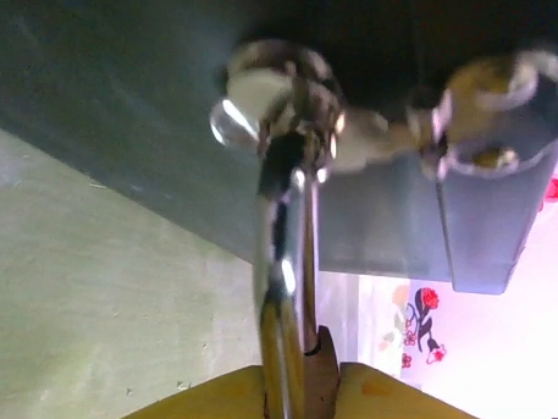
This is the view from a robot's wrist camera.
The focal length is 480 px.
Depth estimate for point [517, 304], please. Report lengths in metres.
The depth is 0.632 metres.
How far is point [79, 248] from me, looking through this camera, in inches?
I'd say 4.2 inches.
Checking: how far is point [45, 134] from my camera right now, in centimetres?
8.5 centimetres, roughly.
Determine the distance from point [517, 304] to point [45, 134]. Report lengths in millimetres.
roughly 671 millimetres
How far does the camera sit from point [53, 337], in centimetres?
Roughly 10.1 centimetres from the viewpoint.
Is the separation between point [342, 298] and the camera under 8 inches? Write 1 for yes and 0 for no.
0
